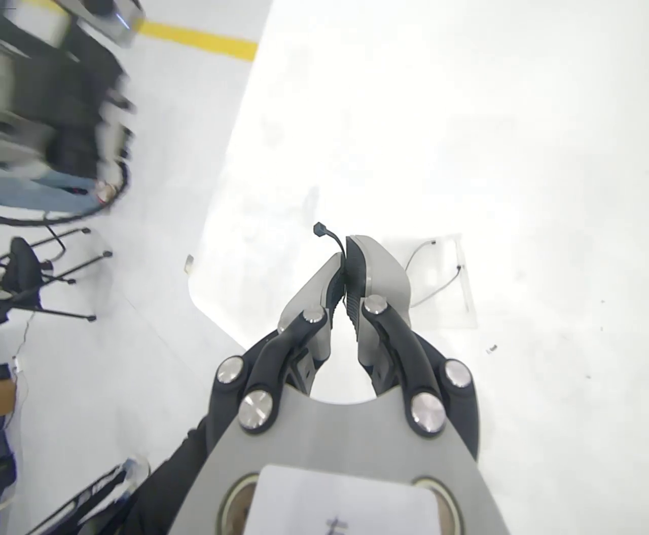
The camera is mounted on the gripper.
camera to the surface at column 415, row 274 distance pls
Tell me briefly. About 28 centimeters.
Tell me how much more distant the surface at column 596, row 496 is than the surface at column 396, row 350. Tell me briefly. Roughly 14 centimeters.
For this image, is the camera closer to the surface at column 360, row 84 or not, when compared with the surface at column 408, row 405? No
Give me the depth of the surface at column 310, row 13. Tell me briefly. 34 centimeters or so.
